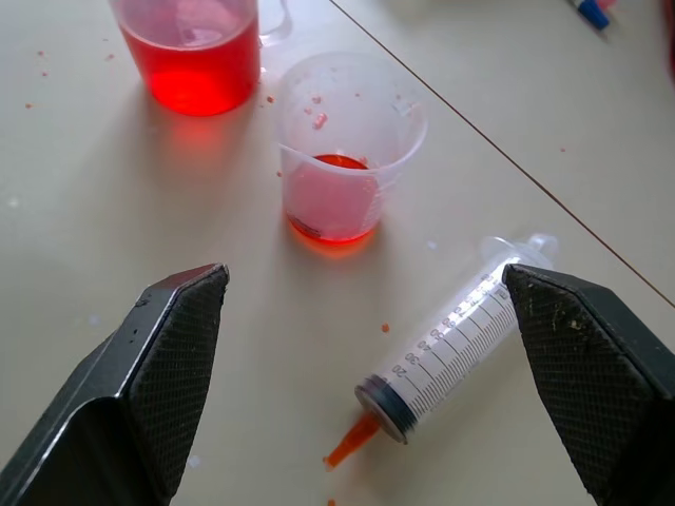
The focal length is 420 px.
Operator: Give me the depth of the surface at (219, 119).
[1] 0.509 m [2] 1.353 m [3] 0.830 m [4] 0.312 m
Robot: [4] 0.312 m
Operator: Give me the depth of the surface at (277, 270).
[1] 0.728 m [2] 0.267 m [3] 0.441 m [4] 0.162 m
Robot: [2] 0.267 m
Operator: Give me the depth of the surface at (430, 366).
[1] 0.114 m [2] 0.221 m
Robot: [2] 0.221 m
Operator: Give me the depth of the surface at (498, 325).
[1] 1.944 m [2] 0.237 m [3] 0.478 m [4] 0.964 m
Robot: [2] 0.237 m
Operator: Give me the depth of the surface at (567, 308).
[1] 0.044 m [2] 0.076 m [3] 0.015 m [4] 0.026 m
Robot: [2] 0.076 m
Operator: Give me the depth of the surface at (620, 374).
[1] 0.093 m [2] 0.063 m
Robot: [2] 0.063 m
